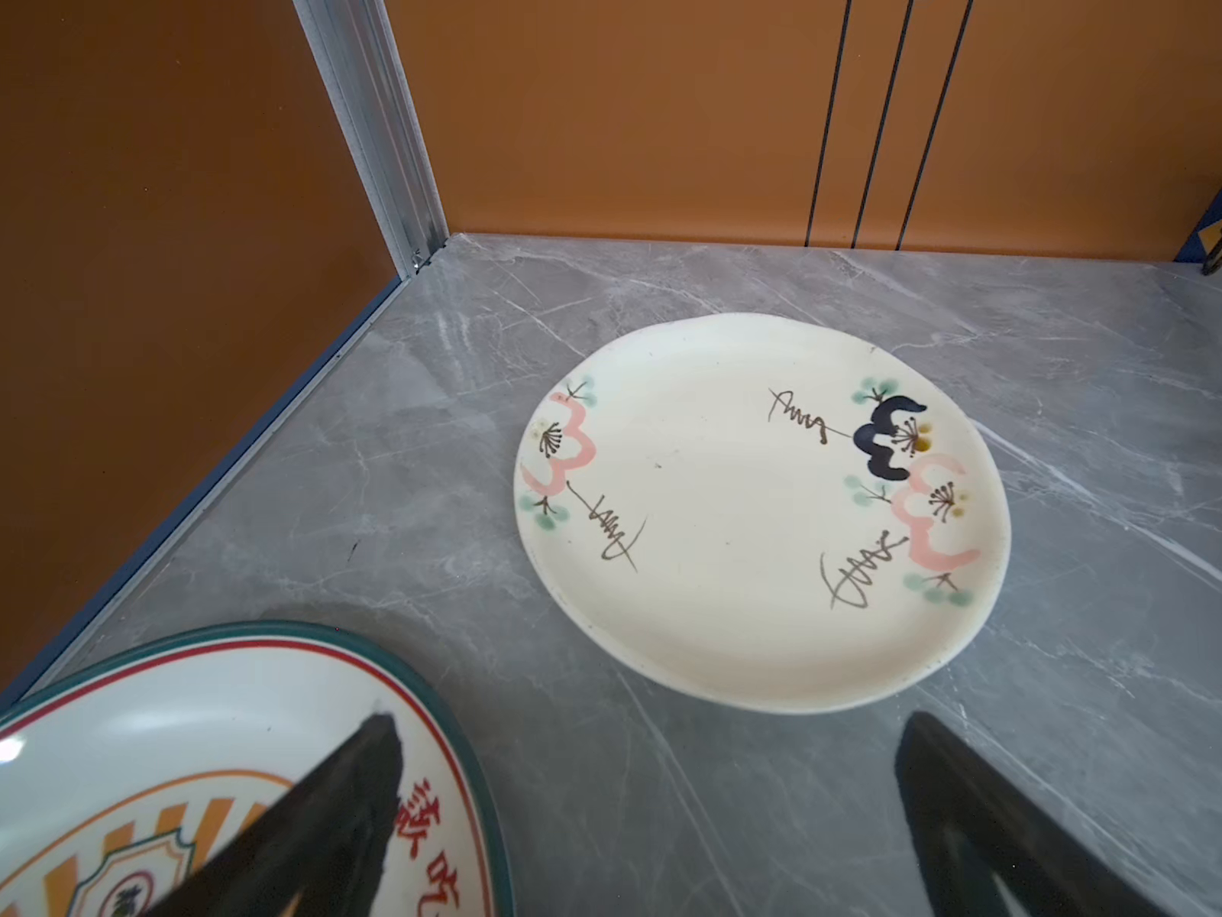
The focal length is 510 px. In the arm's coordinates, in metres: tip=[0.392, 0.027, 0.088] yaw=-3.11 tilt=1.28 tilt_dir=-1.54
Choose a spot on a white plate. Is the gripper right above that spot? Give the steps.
White plate: at (764, 526)
Where the gripper would land: (658, 842)
Gap right in the picture: about 0.045 m
Gap up in the picture: about 0.099 m
Picture right, in the arm's axes = (cos(yaw), sin(yaw)) = (cos(-3.11), sin(-3.11)) = (-1.000, -0.032)
Picture up, in the arm's axes = (-sin(yaw), cos(yaw)) = (0.032, -1.000)
Move = gap right * picture right + gap up * picture up = 0.045 * (-1.000, -0.032) + 0.099 * (0.032, -1.000) = (-0.042, -0.100) m
New position = tip + move = (0.392, 0.027) + (-0.042, -0.100) = (0.350, -0.073) m
Distance to move = sqrt((-0.042)^2 + (-0.100)^2) = 0.108 m
Lined up (within 0.02 m)? 0.108 >= 0.02, so no
